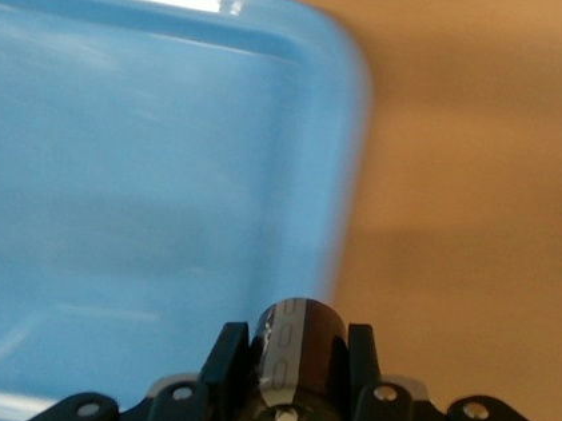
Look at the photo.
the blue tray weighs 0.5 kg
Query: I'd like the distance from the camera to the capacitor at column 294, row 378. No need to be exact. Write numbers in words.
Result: Thirteen centimetres.
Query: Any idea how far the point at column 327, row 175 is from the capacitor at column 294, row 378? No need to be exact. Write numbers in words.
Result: Eleven centimetres.
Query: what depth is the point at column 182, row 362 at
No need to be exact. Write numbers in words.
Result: Twenty-eight centimetres.
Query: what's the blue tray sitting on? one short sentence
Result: the blue tray is on an orange-brown surface.
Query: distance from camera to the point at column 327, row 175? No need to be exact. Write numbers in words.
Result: Twenty-three centimetres.
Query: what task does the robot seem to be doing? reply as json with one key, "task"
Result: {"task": "moving a capacitor with the gripper"}
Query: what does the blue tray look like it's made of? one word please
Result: plastic
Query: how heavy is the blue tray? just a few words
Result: 0.5 kg
